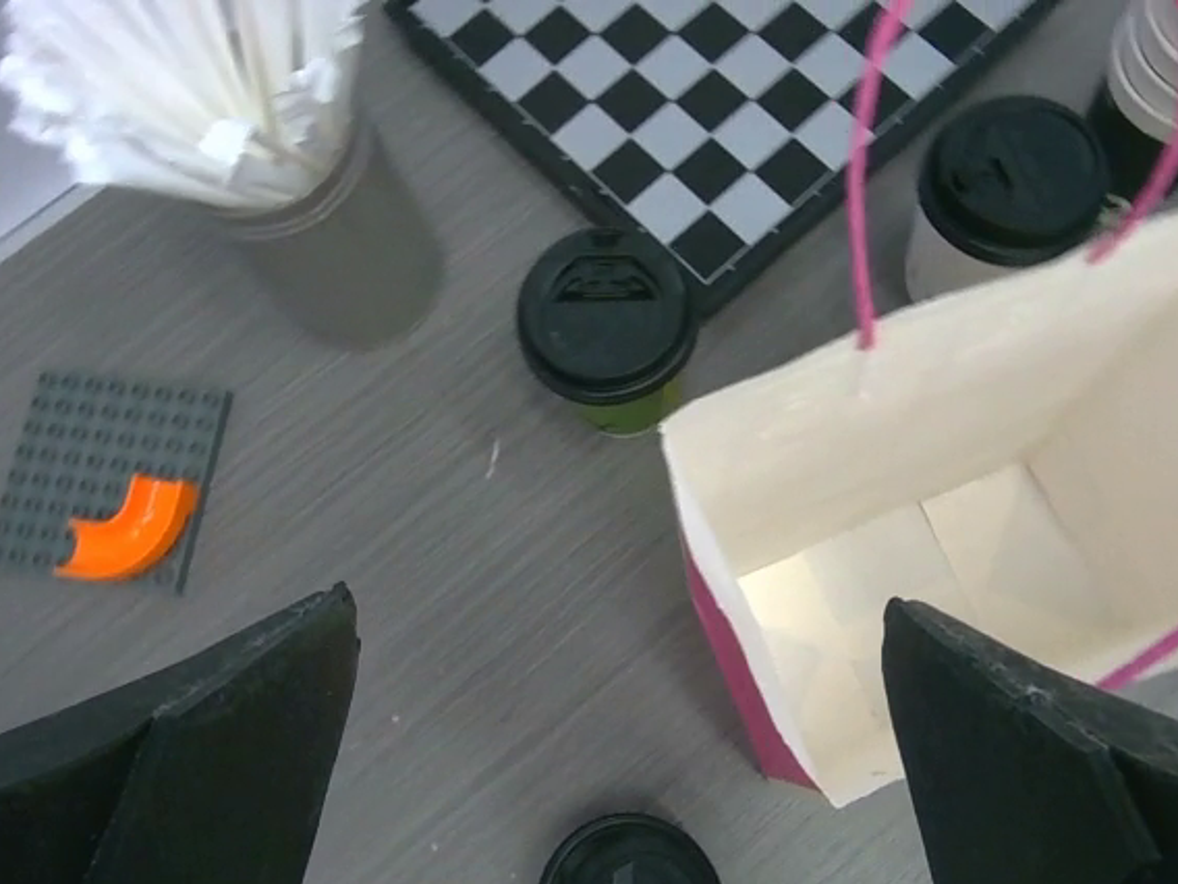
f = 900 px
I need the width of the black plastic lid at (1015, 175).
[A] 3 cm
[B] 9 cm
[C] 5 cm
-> B
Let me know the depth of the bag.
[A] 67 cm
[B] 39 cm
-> B
